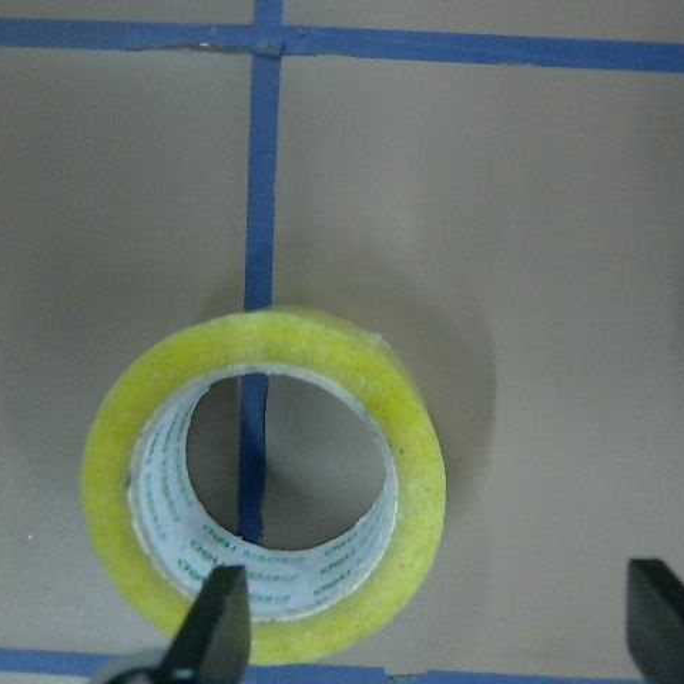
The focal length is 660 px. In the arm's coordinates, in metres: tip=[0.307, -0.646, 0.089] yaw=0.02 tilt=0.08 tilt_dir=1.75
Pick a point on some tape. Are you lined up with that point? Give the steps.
Tape: pixel (319, 599)
Where the gripper would land: (426, 528)
Offset right in the picture ≈ -0.033 m
Offset up in the picture ≈ -0.024 m
Picture right, in the arm's axes = (cos(yaw), sin(yaw)) = (cos(0.02), sin(0.02)) = (1.000, 0.020)
Picture up, in the arm's axes = (-sin(yaw), cos(yaw)) = (-0.020, 1.000)
Move = offset right × picture right + offset up × picture up = -0.033 × (1.000, 0.020) + (-0.024) × (-0.020, 1.000) = (-0.033, -0.025) m
Goal = tip + move = (0.307, -0.646) + (-0.033, -0.025) = (0.274, -0.671) m
Distance to move = √((-0.033)² + (-0.025)²) = 0.041 m
Lined up (within 0.02 m)? 0.041 ≥ 0.02, so no
